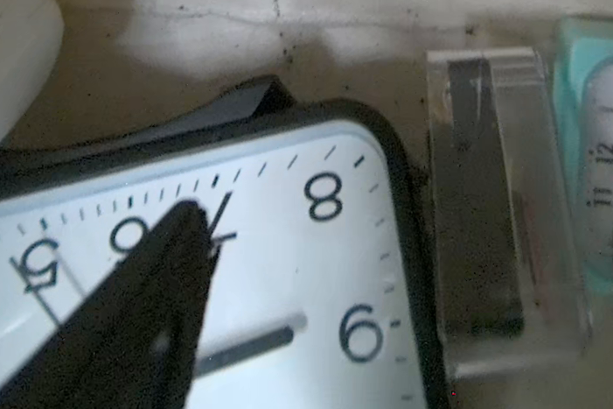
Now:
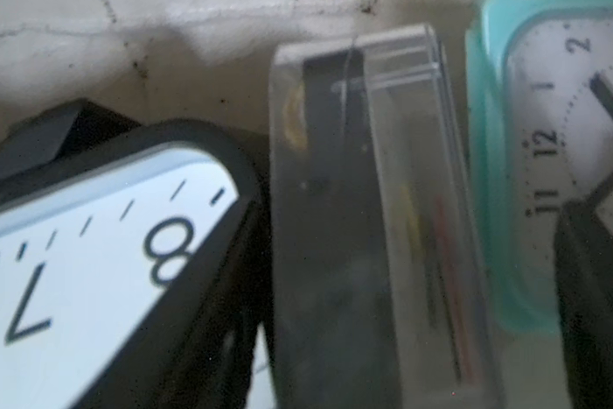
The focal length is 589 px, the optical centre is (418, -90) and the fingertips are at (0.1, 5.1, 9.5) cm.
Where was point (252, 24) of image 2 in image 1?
[379, 32]
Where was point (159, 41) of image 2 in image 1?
[306, 35]
